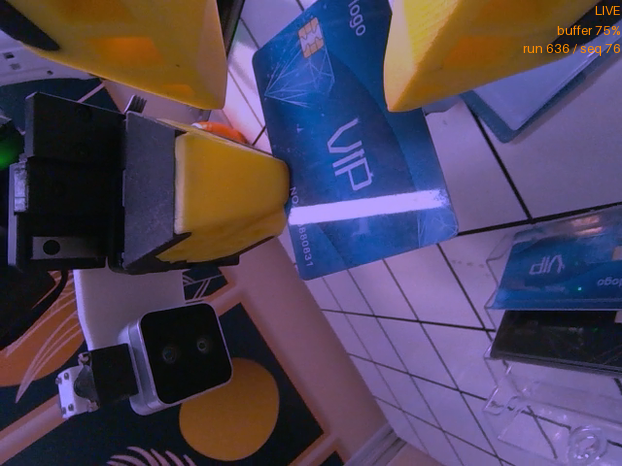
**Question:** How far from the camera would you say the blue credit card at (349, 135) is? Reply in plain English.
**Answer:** The depth at the blue credit card at (349, 135) is 11.6 cm.

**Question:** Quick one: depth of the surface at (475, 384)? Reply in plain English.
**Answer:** From where the picture was taken, the surface at (475, 384) is about 42.0 cm away.

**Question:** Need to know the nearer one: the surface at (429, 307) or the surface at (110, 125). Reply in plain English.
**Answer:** Between the surface at (429, 307) and the surface at (110, 125), the one closer to the camera is the surface at (110, 125).

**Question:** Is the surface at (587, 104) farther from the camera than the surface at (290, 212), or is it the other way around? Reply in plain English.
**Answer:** Of the surface at (587, 104) and the surface at (290, 212), the one farther from the camera is the surface at (587, 104).

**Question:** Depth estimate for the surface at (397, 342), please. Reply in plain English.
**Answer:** The depth at the surface at (397, 342) is 52.8 cm.

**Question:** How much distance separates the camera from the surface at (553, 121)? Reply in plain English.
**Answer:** The surface at (553, 121) lies at roughly 21.4 cm from the camera.

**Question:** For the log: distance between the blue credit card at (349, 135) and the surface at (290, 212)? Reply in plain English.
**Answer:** The real-world distance between the blue credit card at (349, 135) and the surface at (290, 212) is approximately 3.2 cm.

